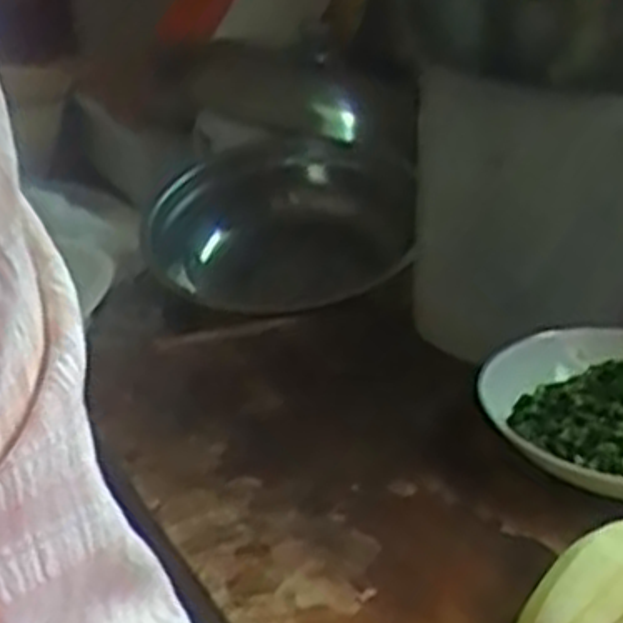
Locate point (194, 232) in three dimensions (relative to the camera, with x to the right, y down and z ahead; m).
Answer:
(-0.104, -0.070, 1.055)

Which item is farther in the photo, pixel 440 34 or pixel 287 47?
pixel 287 47

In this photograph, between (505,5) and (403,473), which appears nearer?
(403,473)

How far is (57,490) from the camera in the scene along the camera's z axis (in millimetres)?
277

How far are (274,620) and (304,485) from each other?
0.14 metres

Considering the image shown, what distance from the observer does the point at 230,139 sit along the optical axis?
4.162ft

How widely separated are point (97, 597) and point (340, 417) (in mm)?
480

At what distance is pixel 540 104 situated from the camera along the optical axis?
0.90m

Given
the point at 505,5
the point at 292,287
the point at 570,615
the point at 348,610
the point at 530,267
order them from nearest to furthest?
1. the point at 570,615
2. the point at 348,610
3. the point at 505,5
4. the point at 530,267
5. the point at 292,287

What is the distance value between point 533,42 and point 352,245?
0.979ft

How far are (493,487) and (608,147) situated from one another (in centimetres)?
30.0

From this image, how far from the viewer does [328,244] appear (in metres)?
1.06

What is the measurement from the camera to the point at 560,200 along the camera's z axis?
36.12 inches

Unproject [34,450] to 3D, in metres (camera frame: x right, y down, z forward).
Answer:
(-0.064, 0.032, 0.272)

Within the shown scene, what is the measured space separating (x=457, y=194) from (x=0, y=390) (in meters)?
0.64

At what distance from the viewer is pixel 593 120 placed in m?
0.86

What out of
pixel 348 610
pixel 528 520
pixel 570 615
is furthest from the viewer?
pixel 528 520

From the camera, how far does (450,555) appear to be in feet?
2.02

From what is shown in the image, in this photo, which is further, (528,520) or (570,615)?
(528,520)

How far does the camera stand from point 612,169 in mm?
857

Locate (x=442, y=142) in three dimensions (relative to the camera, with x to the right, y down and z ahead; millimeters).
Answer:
(98, -125, 865)

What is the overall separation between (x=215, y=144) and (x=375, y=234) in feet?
0.98

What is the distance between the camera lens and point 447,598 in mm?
583
